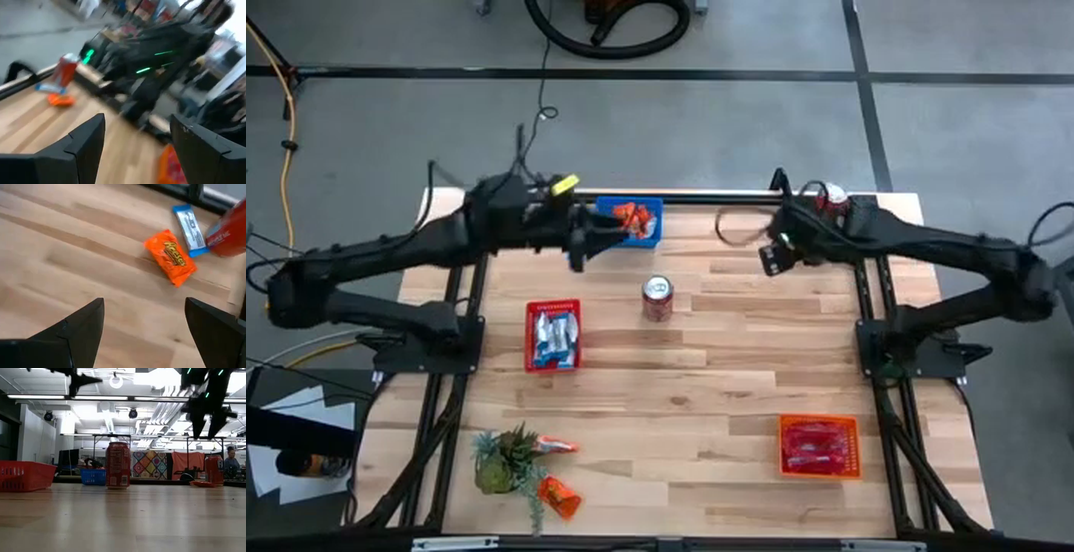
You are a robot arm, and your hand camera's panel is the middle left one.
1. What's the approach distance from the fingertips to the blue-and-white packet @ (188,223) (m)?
0.197 m.
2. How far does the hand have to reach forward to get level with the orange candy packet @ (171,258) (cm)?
16.0 cm.
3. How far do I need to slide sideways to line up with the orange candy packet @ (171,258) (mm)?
53 mm to the right.
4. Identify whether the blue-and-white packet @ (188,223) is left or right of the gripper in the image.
Right.
